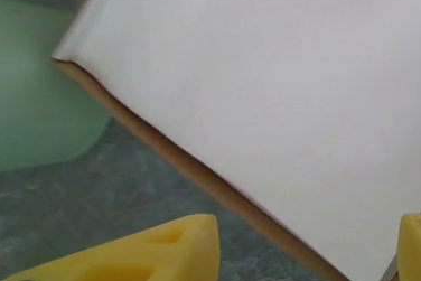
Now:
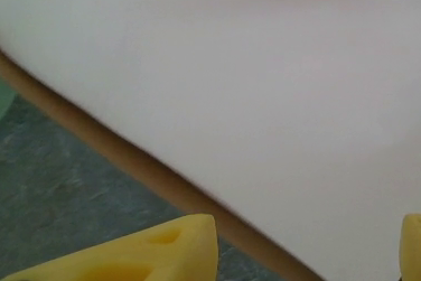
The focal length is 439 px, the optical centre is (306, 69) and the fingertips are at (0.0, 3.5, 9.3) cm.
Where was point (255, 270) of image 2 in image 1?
[289, 269]
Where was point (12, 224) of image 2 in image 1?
[102, 223]
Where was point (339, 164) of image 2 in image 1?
[347, 174]
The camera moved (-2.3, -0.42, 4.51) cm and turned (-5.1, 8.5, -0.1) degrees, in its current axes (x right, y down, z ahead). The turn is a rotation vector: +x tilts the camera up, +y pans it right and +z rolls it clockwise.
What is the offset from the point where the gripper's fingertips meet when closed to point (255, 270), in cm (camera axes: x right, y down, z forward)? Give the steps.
Match in image 1: (289, 269)
Lens distortion: small
With the camera's turn undone = (289, 269) rotated by (5.1, -8.5, 0.1) degrees = (224, 226)
Disparity in y = 226 - 270 = -44 px
Pixels from centre = 226 - 69 = 157 px
Depth = (focal length * move down - pixels from centre * move ahead) / disparity = (439 * (-0.42) - 157 * 4.51) / (-44) = (-184.38 - 708.07) / (-44) = -892.45 / (-44) = 20.3 cm
Right of the camera = (x - centre x) * depth / focal length = (255 - 306) * 20.3 / 439 = -2.4 cm
Down from the camera = (y - centre y) * depth / focal length = (270 - 69) * 20.3 / 439 = 9.3 cm
Offset = (right, down, depth) - fingertips = (-2.4, 9.3, 20.3) - (0.0, 3.5, 9.3) = (-2.4, 5.8, 11.0) cm
Is that point where the fingertips would close? no
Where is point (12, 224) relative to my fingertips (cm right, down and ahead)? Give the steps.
Match in image 1: (102, 223)
Lens distortion: small
With the camera's turn undone = (102, 223) rotated by (5.1, -8.5, 0.1) degrees = (23, 191)
Disparity in y = 191 - 224 = -33 px
Pixels from centre = 191 - 69 = 122 px
Depth = (focal length * move down - pixels from centre * move ahead) / disparity = (439 * (-0.42) - 122 * 4.51) / (-33) = (-184.38 - 550.22) / (-33) = -734.6 / (-33) = 22.3 cm
Right of the camera: about -15.2 cm
Down from the camera: about 8.0 cm
Offset = (right, down, depth) - fingertips = (-15.2, 8.0, 22.3) - (0.0, 3.5, 9.3) = (-15.2, 4.5, 13.0) cm
Is that point where the fingertips would close? no
